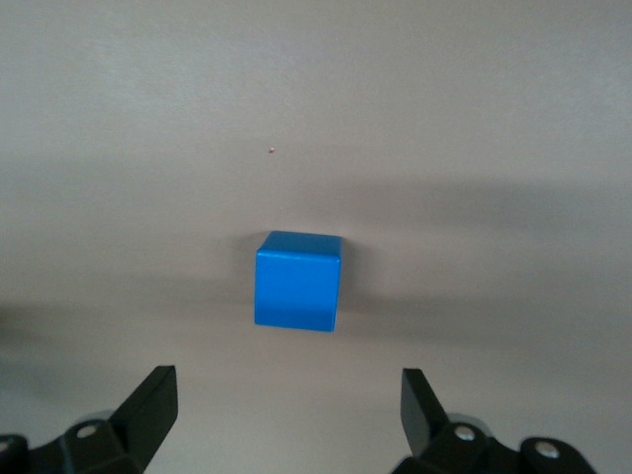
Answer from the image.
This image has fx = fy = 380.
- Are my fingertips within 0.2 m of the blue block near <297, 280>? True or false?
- true
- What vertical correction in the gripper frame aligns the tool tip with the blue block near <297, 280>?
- up by 0.027 m
